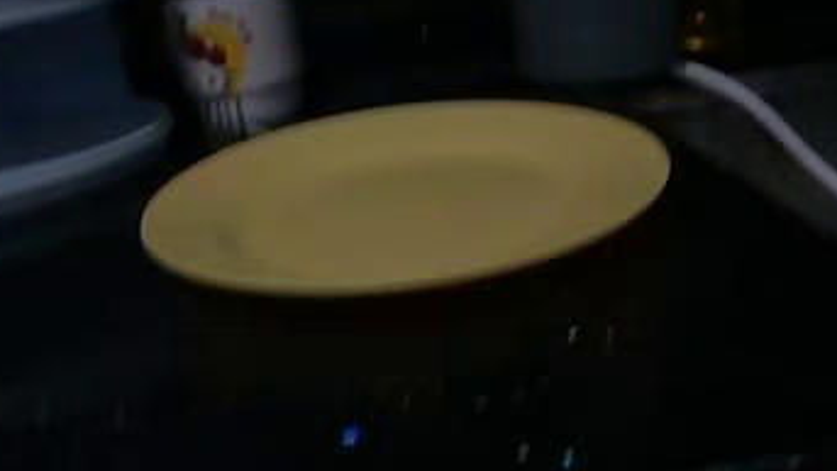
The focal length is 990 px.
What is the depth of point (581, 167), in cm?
43.7
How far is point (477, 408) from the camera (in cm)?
26.7
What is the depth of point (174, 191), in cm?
43.8
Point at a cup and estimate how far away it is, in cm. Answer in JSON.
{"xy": [230, 32], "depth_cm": 59.2}
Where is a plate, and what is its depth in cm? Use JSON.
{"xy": [447, 191], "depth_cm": 45.0}
